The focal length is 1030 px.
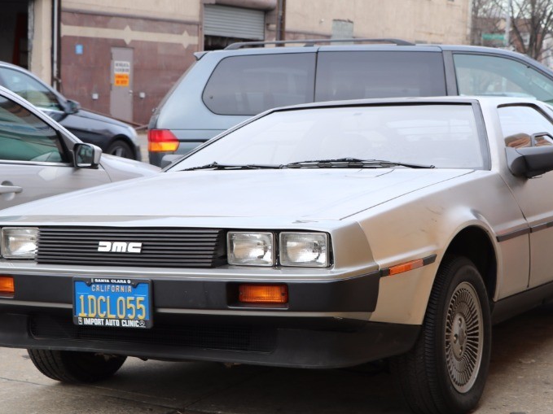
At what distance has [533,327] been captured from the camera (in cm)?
599

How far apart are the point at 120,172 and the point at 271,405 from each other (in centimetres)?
281

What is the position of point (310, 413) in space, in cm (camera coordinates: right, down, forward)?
(14, 86, 431)

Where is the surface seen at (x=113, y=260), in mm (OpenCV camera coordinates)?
(-613, 202, 3907)

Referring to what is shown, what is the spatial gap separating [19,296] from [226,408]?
99 centimetres

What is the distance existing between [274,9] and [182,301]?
2582 cm

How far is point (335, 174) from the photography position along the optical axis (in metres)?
4.58

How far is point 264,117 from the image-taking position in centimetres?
565

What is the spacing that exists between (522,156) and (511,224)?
14.9 inches

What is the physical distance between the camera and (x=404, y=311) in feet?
12.5

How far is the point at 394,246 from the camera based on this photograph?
12.5 feet

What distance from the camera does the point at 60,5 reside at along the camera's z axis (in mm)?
22662

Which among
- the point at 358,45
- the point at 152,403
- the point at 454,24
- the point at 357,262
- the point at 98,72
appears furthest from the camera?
the point at 454,24

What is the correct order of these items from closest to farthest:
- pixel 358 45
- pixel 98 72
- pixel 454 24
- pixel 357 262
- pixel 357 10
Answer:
pixel 357 262 → pixel 358 45 → pixel 98 72 → pixel 357 10 → pixel 454 24

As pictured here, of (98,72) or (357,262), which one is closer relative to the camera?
(357,262)

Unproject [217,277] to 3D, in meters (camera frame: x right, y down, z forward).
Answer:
(-0.21, 0.25, 3.68)

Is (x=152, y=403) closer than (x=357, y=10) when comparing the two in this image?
Yes

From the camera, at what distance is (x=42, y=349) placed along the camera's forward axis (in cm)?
437

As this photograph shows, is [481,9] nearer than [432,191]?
No

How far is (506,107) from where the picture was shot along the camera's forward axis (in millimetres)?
5426

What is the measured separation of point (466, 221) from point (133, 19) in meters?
21.3

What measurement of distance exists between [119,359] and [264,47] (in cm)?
469

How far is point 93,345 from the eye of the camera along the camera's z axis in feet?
13.2
